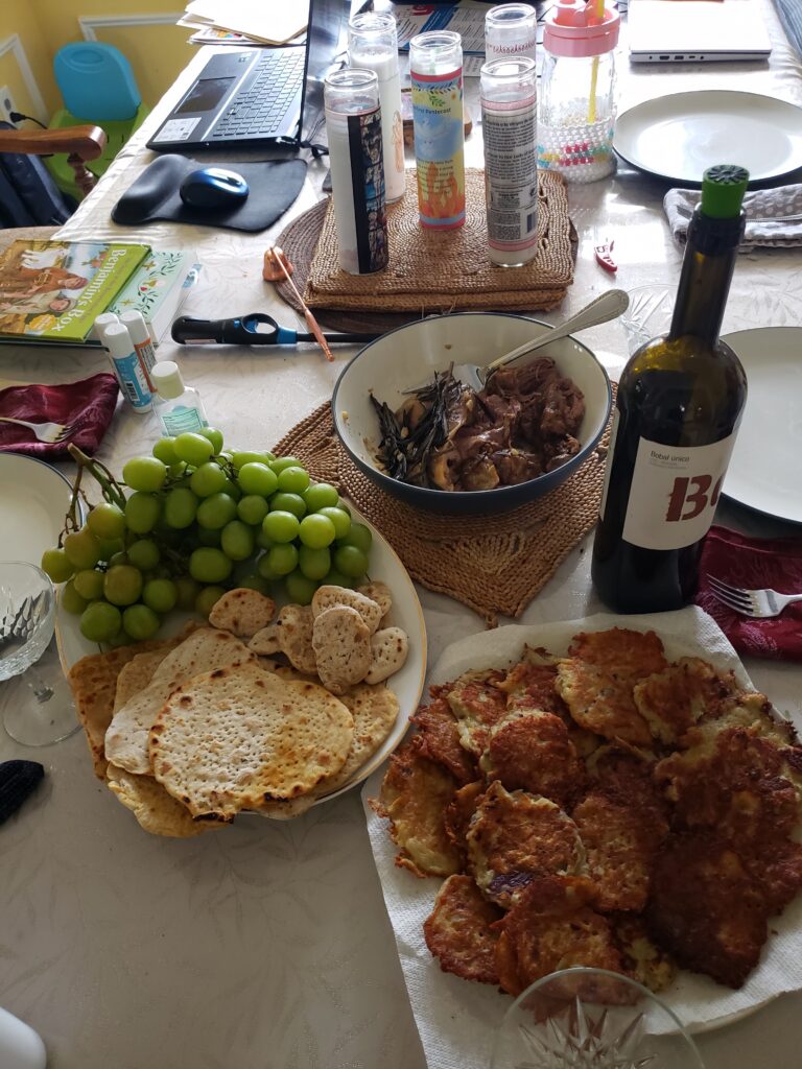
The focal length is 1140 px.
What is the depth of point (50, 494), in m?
0.96
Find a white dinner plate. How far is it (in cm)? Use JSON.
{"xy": [397, 617], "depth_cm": 83.2}
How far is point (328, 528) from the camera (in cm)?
83.4
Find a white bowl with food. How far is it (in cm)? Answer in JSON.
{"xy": [475, 426], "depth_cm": 92.5}
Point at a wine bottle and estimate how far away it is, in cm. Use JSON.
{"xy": [675, 425], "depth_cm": 69.8}
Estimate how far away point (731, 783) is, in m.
0.69
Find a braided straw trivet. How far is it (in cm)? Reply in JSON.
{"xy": [464, 541], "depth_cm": 89.8}
